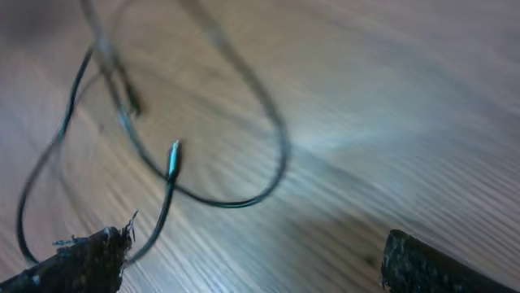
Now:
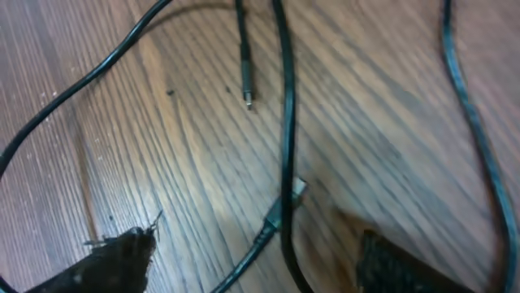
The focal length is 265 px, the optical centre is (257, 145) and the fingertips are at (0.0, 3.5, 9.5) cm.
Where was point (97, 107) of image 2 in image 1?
[66, 156]
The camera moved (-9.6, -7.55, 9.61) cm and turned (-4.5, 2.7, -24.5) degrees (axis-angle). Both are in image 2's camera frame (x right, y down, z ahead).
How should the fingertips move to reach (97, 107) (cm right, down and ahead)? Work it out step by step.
In image 1: (66, 156)
Lens distortion: small
Without the rotation = (66, 156) rotated by (4.5, -2.7, 24.5) degrees = (62, 49)
Shift in y = 49 - 107 = -58 px
Pixels from centre = 49 - 145 = -96 px
Depth = (focal length * move down - pixels from centre * move ahead) / shift = (265 * (-7.55) - (-96) * 9.61) / (-58) = (-2000.75 - (-922.56)) / (-58) = -1078.19 / (-58) = 18.6 cm
Right of the camera: about -11.4 cm
Down from the camera: about -2.7 cm
From the fingertips = (right, down, depth) - fingertips = (-11.4, -2.7, 18.6) - (0.0, 3.5, 9.5) = (-11.4, -6.2, 9.1) cm
Is that point where the fingertips would close? no
